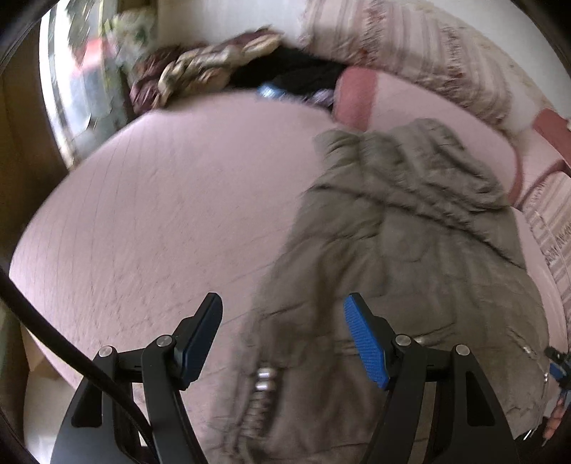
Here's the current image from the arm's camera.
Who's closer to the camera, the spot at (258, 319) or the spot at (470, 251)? the spot at (258, 319)
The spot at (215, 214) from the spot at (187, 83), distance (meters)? about 0.564 m
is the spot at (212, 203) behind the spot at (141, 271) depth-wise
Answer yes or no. yes
